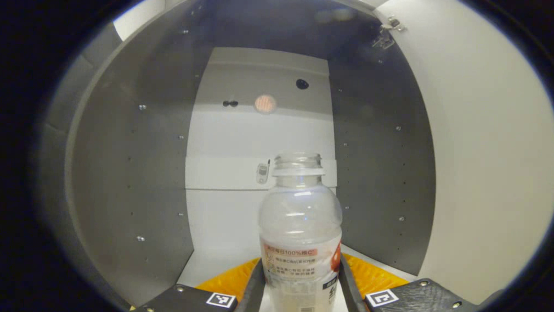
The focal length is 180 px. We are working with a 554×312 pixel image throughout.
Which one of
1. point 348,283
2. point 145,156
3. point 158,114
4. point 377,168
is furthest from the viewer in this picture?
point 377,168

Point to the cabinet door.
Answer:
[482, 157]

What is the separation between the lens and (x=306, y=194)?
0.337 feet

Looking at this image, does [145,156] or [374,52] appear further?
[374,52]

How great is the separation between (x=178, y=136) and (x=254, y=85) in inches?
9.37

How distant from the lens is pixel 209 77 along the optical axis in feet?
1.275

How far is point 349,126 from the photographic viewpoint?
1.226 ft

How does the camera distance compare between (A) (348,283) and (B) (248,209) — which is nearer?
(A) (348,283)

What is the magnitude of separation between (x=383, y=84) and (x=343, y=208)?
31.9 cm

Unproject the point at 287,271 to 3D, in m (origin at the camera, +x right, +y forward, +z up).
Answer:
(0.005, 0.088, -0.082)

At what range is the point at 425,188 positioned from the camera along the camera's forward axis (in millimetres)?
164

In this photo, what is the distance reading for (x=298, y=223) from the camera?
0.308 feet

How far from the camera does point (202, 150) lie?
1.185ft

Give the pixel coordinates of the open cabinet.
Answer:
(126, 173)

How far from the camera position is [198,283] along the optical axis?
19.3 cm

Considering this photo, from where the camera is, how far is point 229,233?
1.142 ft

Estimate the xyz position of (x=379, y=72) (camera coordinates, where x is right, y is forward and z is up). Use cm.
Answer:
(18.8, 25.4, 18.4)

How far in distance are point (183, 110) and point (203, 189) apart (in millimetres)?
189

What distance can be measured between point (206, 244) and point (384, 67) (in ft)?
1.822
